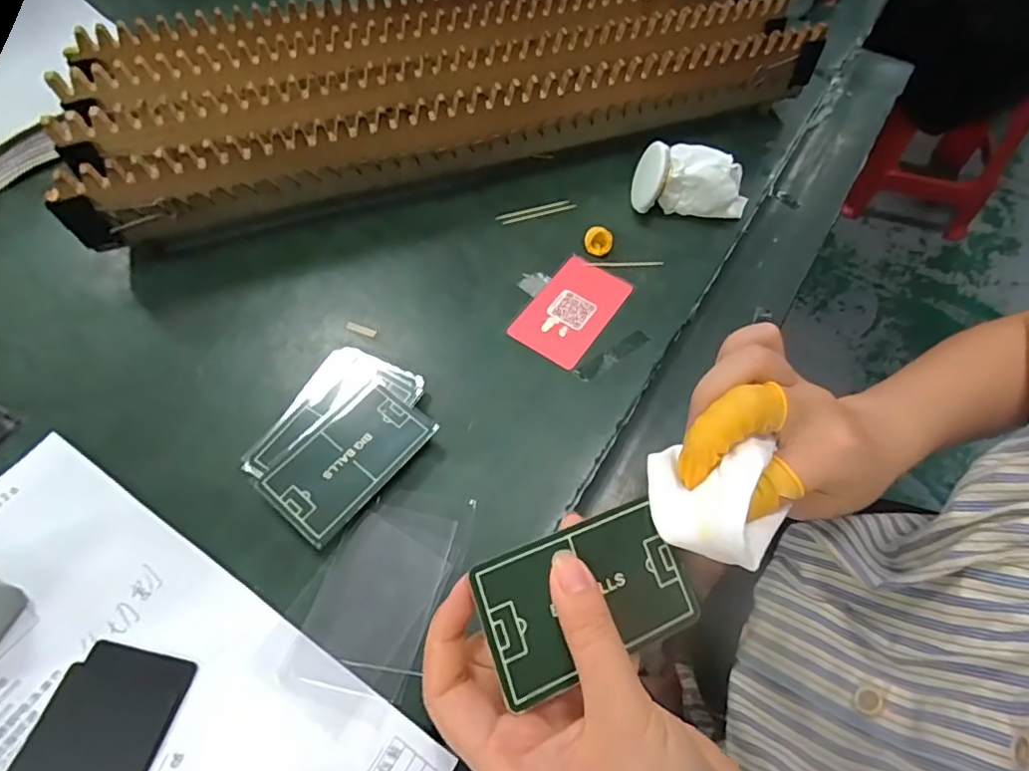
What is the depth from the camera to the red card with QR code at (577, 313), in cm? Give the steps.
Edges: (601, 267), (536, 353)
True size parallel to the image plane ≈ 7.7 cm
Size in the image = √((601 - 536)² + (353 - 267)²) = 108 px
Focal length ≈ 560 px
Depth = focal length × true size / size in the image = 560 × 7.7 / 108 = 39.9 cm
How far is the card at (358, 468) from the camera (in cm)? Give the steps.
Edges: (402, 403), (285, 521)
True size parallel to the image plane ≈ 9.4 cm
Size in the image = √((402 - 285)² + (521 - 403)²) = 166 px
Depth = focal length × true size / size in the image = 560 × 9.4 / 166 = 31.7 cm
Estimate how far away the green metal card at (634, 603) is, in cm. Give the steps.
Edges: (486, 644), (679, 557)
True size parallel to the image plane ≈ 8.4 cm
Size in the image = √((679 - 486)² + (644 - 557)²) = 212 px
Depth = focal length × true size / size in the image = 560 × 8.4 / 212 = 22.2 cm
